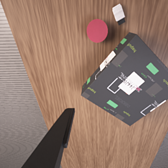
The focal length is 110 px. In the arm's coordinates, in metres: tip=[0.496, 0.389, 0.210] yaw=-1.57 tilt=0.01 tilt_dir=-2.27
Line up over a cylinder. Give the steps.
Cylinder: at (96, 30)
Where the gripper would land: (101, 45)
Offset right in the picture ≈ -0.016 m
Offset up in the picture ≈ 0.042 m
Picture right, in the arm's axes = (cos(yaw), sin(yaw)) = (cos(-1.57), sin(-1.57)) = (0.001, -1.000)
Picture up, in the arm's axes = (-sin(yaw), cos(yaw)) = (1.000, 0.001)
Move = offset right · picture right + offset up · picture up = -0.016 · (0.001, -1.000) + 0.042 · (1.000, 0.001) = (0.042, 0.016) m
New position = tip + move = (0.496, 0.389) + (0.042, 0.016) = (0.538, 0.405) m
Distance to move = √(0.042² + 0.016²) = 0.045 m
Lined up to begin with (within 0.02 m)? 0.045 ≥ 0.02, so no
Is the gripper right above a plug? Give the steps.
Plug: at (118, 14)
Where the gripper would land: (101, 45)
Offset right in the picture ≈ 0.044 m
Offset up in the picture ≈ 0.080 m
Picture right, in the arm's axes = (cos(yaw), sin(yaw)) = (cos(-1.57), sin(-1.57)) = (0.001, -1.000)
Picture up, in the arm's axes = (-sin(yaw), cos(yaw)) = (1.000, 0.001)
Move = offset right · picture right + offset up · picture up = 0.044 · (0.001, -1.000) + 0.080 · (1.000, 0.001) = (0.080, -0.044) m
New position = tip + move = (0.496, 0.389) + (0.080, -0.044) = (0.576, 0.345) m
Distance to move = √(0.080² + (-0.044)²) = 0.091 m
Lined up (within 0.02 m)? 0.091 ≥ 0.02, so no
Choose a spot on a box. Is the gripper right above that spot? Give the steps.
Box: at (131, 81)
Where the gripper would land: (101, 45)
Offset right in the picture ≈ 0.088 m
Offset up in the picture ≈ -0.094 m
Picture right, in the arm's axes = (cos(yaw), sin(yaw)) = (cos(-1.57), sin(-1.57)) = (0.001, -1.000)
Picture up, in the arm's axes = (-sin(yaw), cos(yaw)) = (1.000, 0.001)
Move = offset right · picture right + offset up · picture up = 0.088 · (0.001, -1.000) + (-0.094) · (1.000, 0.001) = (-0.094, -0.088) m
New position = tip + move = (0.496, 0.389) + (-0.094, -0.088) = (0.402, 0.301) m
Distance to move = √((-0.094)² + (-0.088)²) = 0.129 m
Lined up (within 0.02 m)? 0.129 ≥ 0.02, so no
